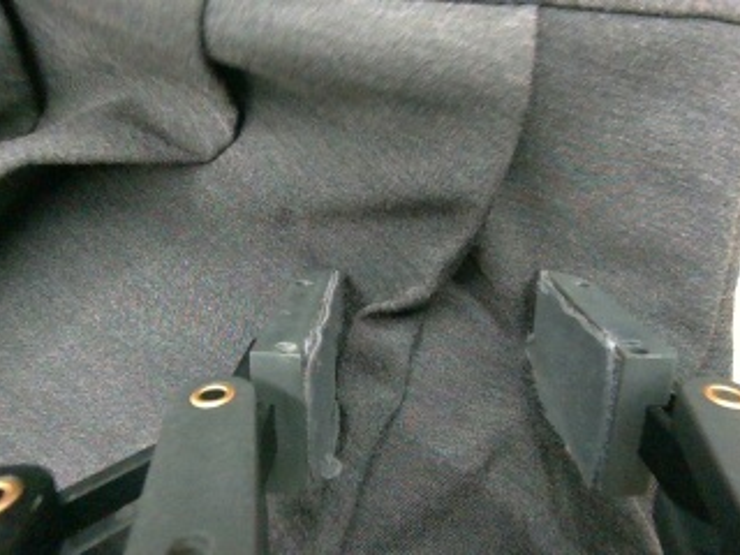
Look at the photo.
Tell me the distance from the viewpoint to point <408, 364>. about 11.2 cm
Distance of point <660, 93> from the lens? about 9.5 cm
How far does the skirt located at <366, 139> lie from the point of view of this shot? about 11.6 cm
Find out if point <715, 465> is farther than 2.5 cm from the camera yes
